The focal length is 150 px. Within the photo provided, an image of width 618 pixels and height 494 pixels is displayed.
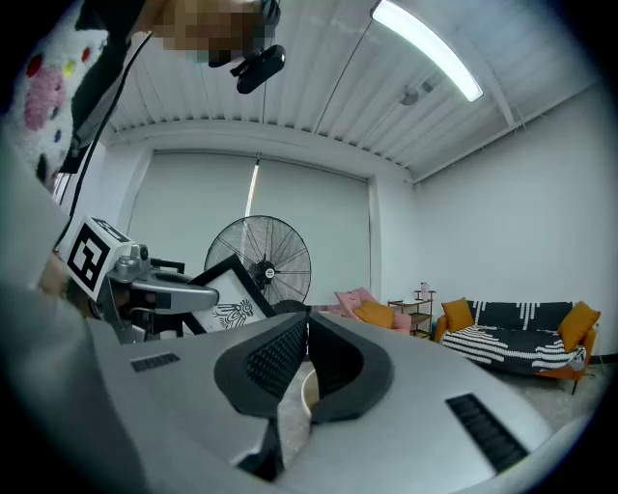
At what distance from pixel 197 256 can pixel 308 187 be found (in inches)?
63.69

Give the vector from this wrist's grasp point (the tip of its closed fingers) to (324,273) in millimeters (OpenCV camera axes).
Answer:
(189, 307, 1658)

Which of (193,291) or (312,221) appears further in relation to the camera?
(312,221)

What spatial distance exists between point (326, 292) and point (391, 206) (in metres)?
1.594

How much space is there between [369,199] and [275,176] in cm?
144.5

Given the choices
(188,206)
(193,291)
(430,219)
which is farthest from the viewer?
(430,219)

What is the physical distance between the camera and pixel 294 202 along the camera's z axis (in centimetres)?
180.6

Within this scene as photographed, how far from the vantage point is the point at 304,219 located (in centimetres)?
180.2

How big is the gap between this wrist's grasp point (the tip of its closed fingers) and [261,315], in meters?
0.123

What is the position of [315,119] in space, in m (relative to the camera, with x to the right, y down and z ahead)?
(0.063, -1.565, 1.483)

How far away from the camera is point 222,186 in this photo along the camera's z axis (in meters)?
1.585

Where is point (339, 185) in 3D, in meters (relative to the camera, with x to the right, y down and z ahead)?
(0.433, -0.871, 2.046)

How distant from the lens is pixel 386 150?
1877 mm

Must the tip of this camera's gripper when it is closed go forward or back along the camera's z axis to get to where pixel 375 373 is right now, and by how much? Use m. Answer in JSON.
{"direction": "back", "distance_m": 0.058}

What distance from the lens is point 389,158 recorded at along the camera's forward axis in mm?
2030

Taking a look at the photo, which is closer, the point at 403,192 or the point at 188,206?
the point at 188,206

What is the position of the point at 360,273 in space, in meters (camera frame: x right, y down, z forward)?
(0.687, 0.397, 1.901)

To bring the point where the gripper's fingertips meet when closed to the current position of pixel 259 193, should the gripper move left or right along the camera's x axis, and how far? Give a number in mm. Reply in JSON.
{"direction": "left", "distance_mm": 625}

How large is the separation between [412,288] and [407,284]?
0.165 metres

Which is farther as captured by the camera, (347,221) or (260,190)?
(347,221)

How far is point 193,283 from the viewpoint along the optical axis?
15.4cm

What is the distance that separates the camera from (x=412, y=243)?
6.668ft

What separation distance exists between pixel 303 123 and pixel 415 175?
6.877 feet

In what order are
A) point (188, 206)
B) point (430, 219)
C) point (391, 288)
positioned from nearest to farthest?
point (188, 206) < point (391, 288) < point (430, 219)

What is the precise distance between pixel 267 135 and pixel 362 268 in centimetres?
215.3

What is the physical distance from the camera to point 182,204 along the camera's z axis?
4.637ft

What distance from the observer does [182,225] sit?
138.2 centimetres
